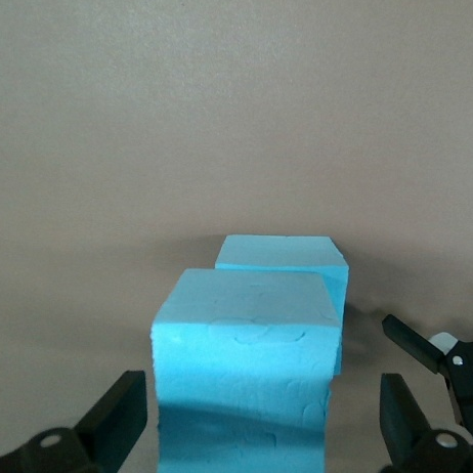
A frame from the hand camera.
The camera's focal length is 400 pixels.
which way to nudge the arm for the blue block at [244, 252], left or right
left
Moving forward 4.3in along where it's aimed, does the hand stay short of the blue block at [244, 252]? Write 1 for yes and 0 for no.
0
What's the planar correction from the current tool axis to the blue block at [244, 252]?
0.5in left, then 1.9in up
